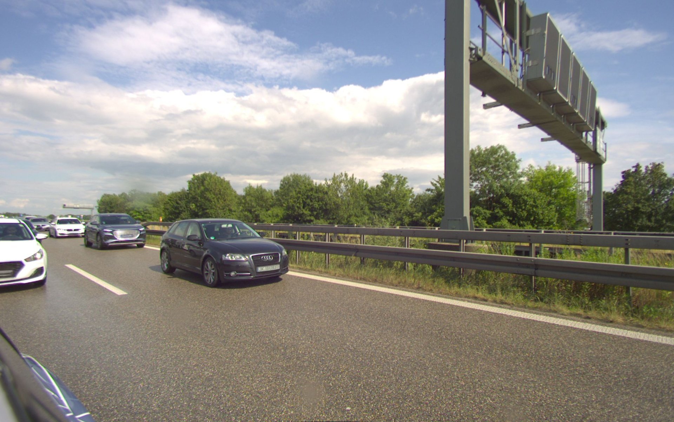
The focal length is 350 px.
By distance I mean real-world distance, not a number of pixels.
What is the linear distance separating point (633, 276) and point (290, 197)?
52949 mm

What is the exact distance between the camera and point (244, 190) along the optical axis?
194 ft

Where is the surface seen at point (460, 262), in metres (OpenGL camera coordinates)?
(2.47, -1.00, -6.76)

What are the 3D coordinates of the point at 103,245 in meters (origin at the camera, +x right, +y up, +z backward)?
(-10.20, -1.55, -15.67)

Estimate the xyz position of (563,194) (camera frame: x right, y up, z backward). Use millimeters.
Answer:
(23762, 1457, -35831)

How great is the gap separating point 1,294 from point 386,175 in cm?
5167

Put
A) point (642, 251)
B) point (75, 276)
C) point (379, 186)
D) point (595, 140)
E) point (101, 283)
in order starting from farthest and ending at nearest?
point (379, 186) > point (595, 140) > point (75, 276) > point (101, 283) > point (642, 251)

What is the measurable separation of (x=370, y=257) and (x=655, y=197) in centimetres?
3916

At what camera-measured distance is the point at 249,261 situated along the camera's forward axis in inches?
294

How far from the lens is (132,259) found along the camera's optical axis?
12.3 meters

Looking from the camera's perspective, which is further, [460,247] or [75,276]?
[75,276]

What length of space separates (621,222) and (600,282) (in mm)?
35970

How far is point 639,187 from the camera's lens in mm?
32445

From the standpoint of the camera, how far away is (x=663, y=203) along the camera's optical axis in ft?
104

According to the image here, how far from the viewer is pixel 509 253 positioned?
709cm

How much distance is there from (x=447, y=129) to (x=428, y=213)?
2876cm

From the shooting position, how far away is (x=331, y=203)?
151 ft

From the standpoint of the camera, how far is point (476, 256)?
6.57 metres

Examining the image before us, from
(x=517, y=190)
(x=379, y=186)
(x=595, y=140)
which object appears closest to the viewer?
(x=595, y=140)

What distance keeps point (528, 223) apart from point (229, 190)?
57444 mm

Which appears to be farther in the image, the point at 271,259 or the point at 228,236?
the point at 228,236

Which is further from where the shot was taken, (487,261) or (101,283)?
(101,283)

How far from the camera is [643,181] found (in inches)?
1261
